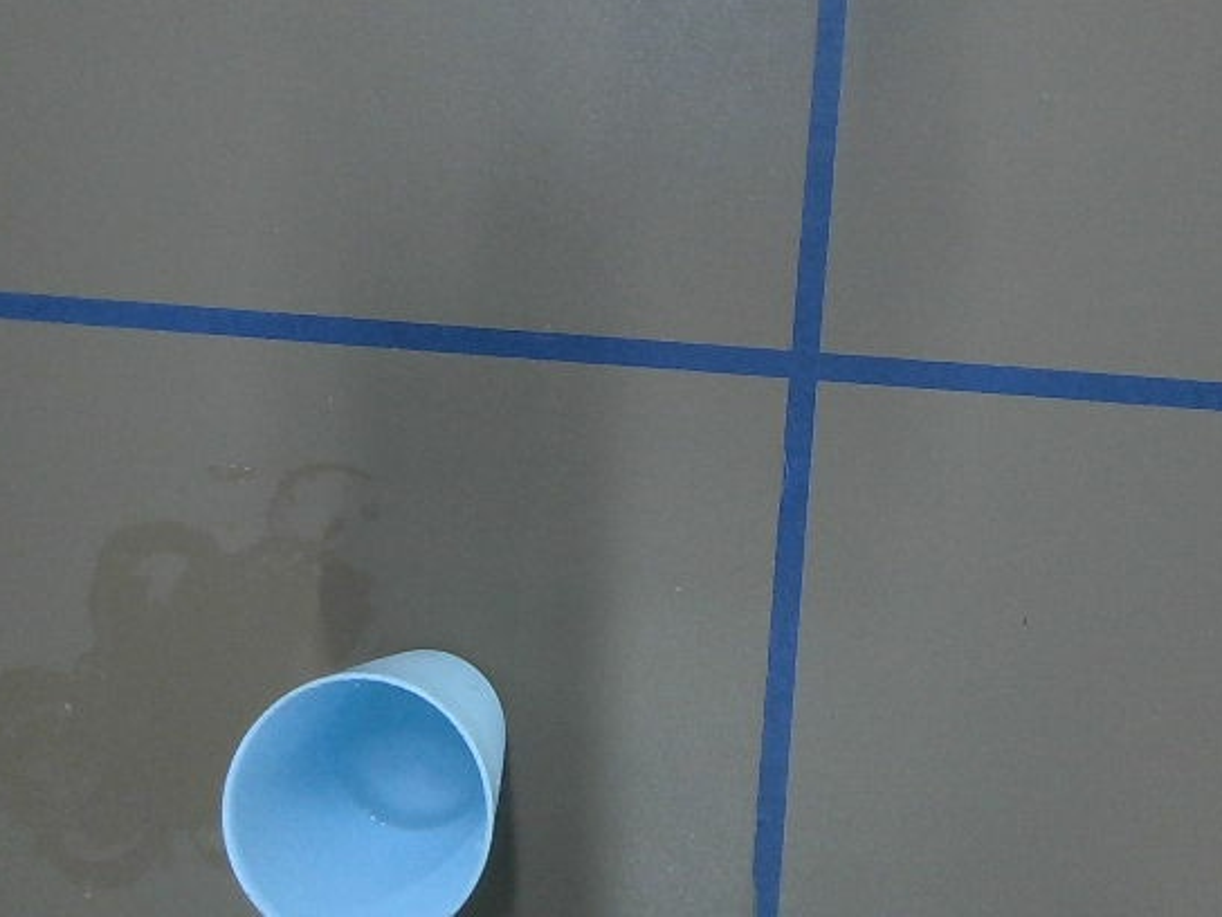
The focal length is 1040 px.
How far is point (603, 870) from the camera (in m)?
0.368
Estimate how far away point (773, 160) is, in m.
0.375
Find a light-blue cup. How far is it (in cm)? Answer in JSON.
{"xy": [365, 796], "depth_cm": 35.8}
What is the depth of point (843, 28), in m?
0.376
